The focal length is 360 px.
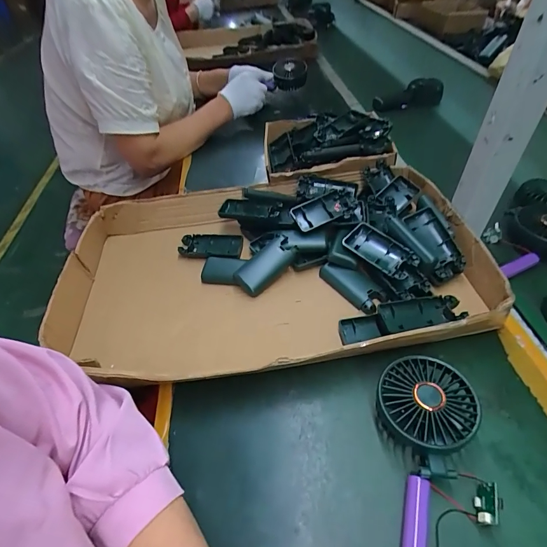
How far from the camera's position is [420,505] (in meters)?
0.29

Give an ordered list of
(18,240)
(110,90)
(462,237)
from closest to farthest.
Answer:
1. (462,237)
2. (110,90)
3. (18,240)

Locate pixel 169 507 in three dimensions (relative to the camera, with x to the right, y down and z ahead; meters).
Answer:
(-0.079, 0.178, 0.271)

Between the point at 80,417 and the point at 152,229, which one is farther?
the point at 152,229

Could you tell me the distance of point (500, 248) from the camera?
1.747ft

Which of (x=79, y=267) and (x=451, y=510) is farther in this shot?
(x=79, y=267)

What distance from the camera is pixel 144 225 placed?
0.58 meters

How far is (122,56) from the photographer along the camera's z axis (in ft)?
2.02

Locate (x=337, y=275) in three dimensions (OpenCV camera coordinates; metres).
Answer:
(0.085, 0.002, 0.474)

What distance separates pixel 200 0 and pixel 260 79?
103.6cm

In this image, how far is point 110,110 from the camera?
25.37 inches

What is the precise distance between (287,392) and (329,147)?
37.9cm

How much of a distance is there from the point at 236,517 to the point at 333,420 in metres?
0.12

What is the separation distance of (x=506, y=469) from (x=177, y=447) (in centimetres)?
30.8

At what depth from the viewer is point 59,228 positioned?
1.92m

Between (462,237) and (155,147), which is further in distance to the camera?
(155,147)

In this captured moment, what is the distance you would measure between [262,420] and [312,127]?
0.51 meters

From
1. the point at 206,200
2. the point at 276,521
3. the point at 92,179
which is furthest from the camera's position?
the point at 92,179

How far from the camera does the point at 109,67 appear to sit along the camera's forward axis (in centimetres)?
61.6

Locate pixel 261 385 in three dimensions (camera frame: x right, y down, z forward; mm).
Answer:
(-14, 124, 394)

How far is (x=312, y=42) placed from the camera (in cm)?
106.4

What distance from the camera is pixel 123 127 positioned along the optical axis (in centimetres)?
65.6

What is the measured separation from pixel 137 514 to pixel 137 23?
29.85 inches
